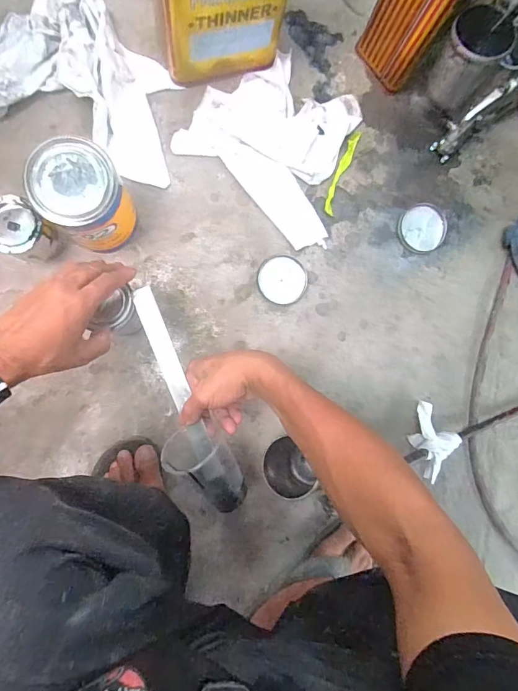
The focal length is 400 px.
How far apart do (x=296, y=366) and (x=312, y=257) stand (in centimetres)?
17.2

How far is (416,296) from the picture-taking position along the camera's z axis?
642 millimetres

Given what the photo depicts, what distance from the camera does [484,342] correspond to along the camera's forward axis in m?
0.65

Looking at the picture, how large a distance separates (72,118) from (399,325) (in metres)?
0.59

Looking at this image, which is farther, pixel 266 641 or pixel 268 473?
pixel 268 473

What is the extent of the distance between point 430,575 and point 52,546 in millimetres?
252

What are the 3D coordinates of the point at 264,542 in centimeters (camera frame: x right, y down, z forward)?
(0.9, 30.9, 62.4)

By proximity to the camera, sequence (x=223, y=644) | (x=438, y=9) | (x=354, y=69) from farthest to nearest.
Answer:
1. (x=354, y=69)
2. (x=438, y=9)
3. (x=223, y=644)

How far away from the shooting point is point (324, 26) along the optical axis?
62.4cm

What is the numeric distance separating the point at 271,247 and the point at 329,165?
0.16 m

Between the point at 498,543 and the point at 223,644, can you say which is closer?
the point at 223,644

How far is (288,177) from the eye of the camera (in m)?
0.60

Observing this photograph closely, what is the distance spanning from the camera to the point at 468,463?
648 millimetres

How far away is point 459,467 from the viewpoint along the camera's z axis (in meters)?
0.65

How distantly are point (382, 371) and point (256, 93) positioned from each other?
1.540 ft

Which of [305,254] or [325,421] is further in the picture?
[305,254]

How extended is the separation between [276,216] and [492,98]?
33.3 centimetres

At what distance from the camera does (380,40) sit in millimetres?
570

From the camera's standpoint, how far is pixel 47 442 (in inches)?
22.84

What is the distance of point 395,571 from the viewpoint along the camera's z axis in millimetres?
317

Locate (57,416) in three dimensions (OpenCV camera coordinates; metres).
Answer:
(-0.297, 0.104, 0.584)

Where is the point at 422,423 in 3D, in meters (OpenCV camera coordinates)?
(0.252, 0.120, 0.611)

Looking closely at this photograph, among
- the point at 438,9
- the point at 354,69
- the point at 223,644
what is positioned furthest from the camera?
the point at 354,69
